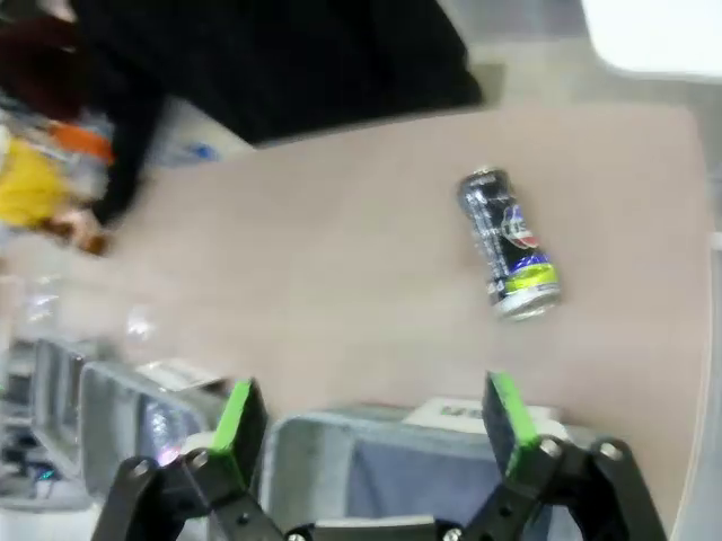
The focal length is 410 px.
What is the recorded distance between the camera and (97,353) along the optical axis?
2.002 ft

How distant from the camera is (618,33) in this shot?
358 millimetres

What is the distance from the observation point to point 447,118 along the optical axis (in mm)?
446

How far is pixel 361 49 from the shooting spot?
0.404 m

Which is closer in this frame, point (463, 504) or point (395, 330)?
point (463, 504)

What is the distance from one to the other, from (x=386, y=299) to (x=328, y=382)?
10.9 cm

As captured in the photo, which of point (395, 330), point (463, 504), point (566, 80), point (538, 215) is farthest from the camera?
point (566, 80)

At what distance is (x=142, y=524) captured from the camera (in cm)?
7.1

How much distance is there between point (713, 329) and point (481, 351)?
0.221 metres

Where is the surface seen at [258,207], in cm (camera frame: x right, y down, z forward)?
(-14.6, -10.0, 56.3)

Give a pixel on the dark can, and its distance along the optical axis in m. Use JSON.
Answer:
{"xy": [507, 244], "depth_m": 0.326}

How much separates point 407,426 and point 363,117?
391 mm

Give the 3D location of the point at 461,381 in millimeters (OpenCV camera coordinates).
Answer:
(92, 95, 361)

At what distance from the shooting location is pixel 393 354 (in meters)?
0.401

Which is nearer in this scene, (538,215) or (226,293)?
(538,215)

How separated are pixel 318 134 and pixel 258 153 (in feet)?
0.367

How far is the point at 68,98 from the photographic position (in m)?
1.310

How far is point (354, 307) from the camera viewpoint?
0.440 metres
